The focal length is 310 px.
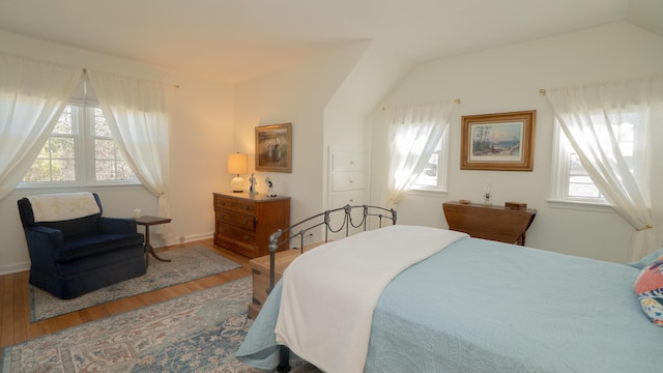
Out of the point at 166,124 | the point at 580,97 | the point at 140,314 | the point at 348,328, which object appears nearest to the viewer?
the point at 348,328

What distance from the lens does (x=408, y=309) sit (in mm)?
1350

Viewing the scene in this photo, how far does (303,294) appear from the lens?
1.65 metres

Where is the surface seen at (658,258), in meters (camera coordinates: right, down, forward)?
(1.70, 0.37, 1.62)

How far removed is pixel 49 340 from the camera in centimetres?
229

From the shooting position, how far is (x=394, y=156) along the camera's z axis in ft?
14.8

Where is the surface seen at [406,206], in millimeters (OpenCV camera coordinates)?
(1089, 293, 4527)

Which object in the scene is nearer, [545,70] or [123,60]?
[545,70]

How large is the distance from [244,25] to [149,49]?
155cm

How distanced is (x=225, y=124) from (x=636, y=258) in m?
5.61

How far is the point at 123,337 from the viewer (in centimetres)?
235

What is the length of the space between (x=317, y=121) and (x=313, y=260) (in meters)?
2.74

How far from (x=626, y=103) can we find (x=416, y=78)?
2236 mm

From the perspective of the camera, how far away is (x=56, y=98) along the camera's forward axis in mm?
3732

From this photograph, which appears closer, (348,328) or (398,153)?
(348,328)

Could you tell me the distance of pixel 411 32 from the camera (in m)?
3.32

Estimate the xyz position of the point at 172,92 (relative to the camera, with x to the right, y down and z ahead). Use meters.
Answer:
(-2.39, -1.41, 4.70)

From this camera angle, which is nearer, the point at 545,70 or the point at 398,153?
the point at 545,70

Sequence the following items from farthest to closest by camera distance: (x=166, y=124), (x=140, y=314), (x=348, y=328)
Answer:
(x=166, y=124) > (x=140, y=314) > (x=348, y=328)

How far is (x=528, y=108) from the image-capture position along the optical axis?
353 centimetres

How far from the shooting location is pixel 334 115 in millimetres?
4270

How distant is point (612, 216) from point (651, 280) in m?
2.29

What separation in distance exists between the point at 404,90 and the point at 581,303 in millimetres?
3608
